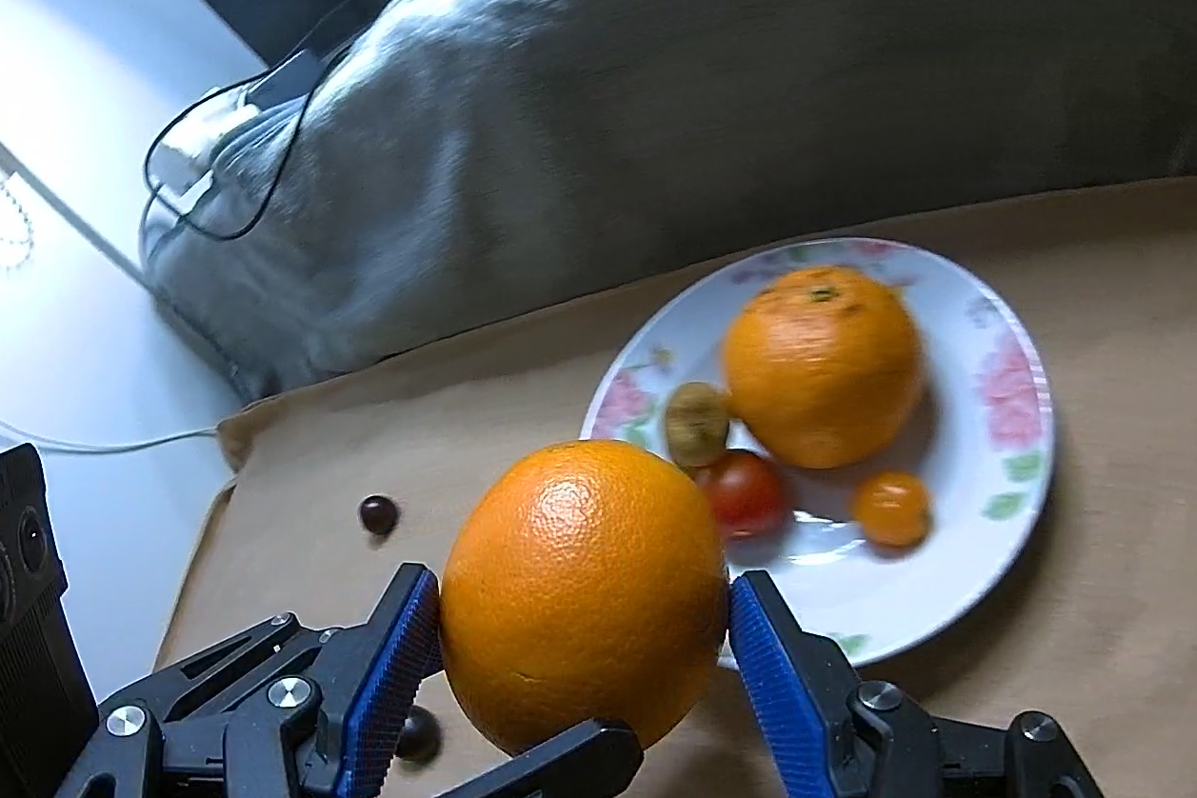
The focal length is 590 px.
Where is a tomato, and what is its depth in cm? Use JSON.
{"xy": [743, 492], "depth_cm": 19.4}
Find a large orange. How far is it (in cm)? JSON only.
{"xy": [584, 589], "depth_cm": 10.1}
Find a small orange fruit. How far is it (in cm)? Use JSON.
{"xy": [890, 507], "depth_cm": 16.7}
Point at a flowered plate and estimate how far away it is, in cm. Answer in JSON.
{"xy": [1022, 399], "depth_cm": 14.9}
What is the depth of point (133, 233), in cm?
41.7
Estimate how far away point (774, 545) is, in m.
0.200
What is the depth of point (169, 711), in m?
0.116
